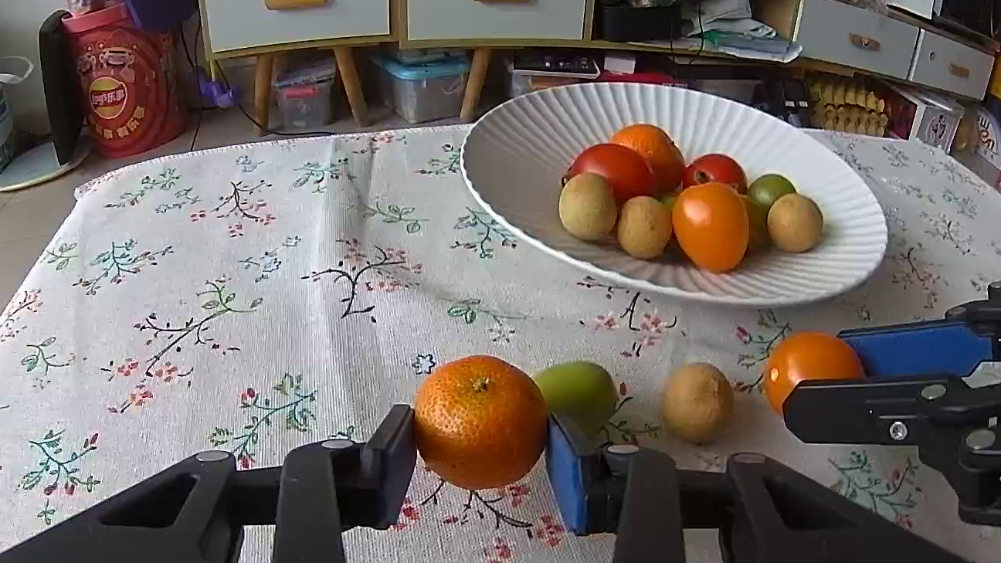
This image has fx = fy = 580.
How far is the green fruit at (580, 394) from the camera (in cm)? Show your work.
True size ≈ 2.5 cm
Edge pixels: (567, 362), (596, 434)
Size in pixels = √((596 - 567)² + (434 - 362)²) = 78 px
Depth = focal length · true size / size in pixels = 580 · 2.5 / 78 = 18.6 cm
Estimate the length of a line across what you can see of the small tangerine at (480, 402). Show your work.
True size ≈ 3.6 cm
Edge pixels: (478, 355), (484, 489)
Size in pixels = √((484 - 478)² + (489 - 355)²) = 134 px
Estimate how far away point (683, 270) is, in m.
0.230
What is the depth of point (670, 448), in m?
0.185
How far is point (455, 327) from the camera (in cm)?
22.4
